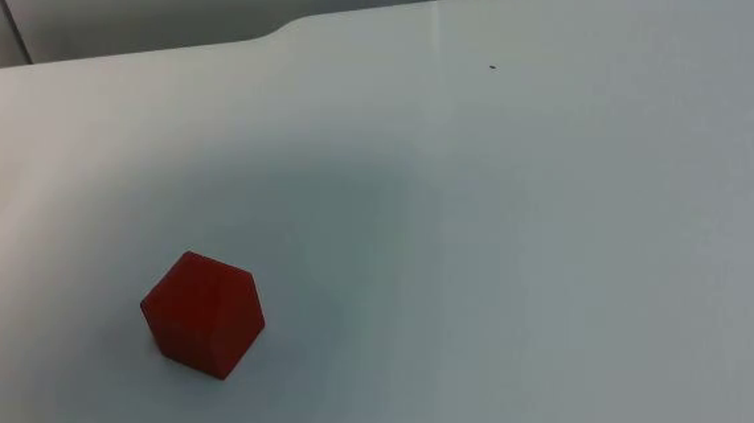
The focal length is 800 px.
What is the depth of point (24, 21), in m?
0.78
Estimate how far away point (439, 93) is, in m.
0.66
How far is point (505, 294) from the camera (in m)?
0.52
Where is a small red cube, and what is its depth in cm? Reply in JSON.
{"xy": [203, 312], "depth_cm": 46.9}
